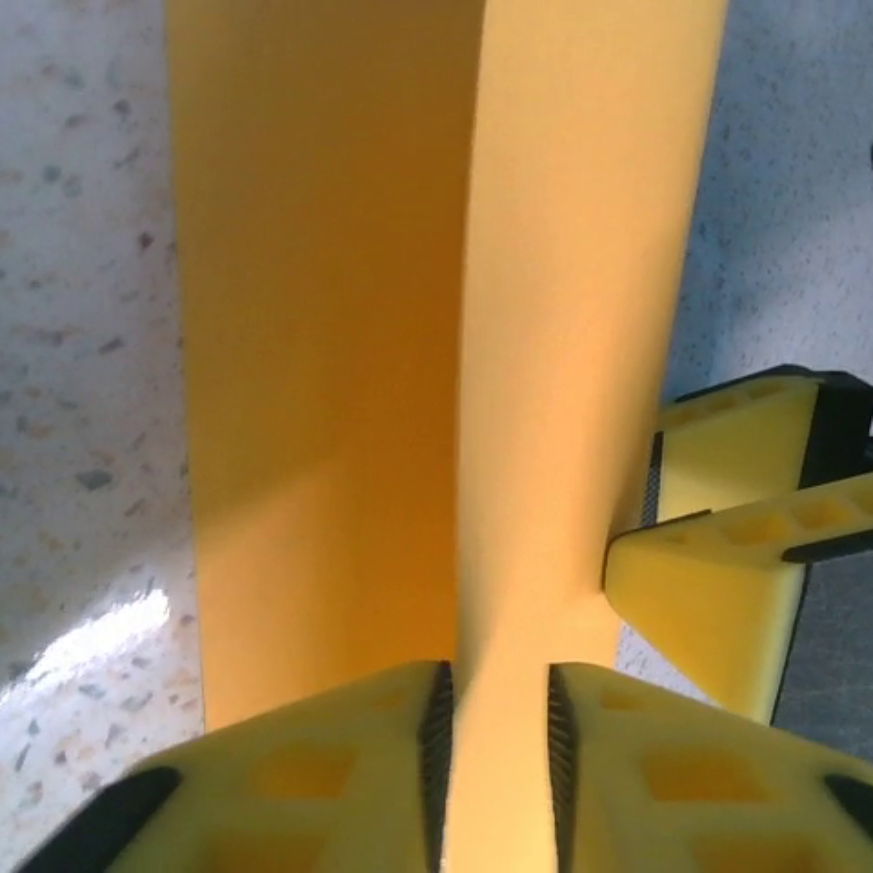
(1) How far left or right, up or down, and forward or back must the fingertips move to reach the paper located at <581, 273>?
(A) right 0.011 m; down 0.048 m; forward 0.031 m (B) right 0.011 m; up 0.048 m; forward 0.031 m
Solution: B
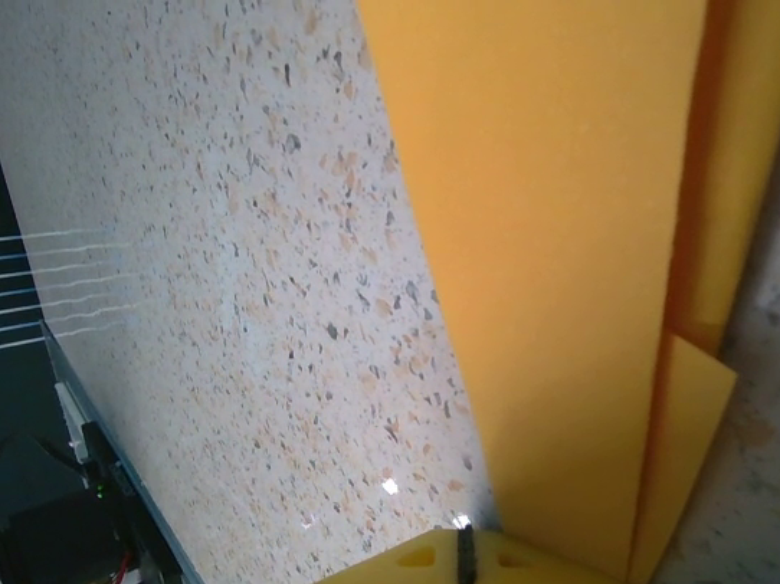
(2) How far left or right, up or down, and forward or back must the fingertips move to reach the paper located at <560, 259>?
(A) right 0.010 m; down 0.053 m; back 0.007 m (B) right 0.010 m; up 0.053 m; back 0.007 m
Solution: B
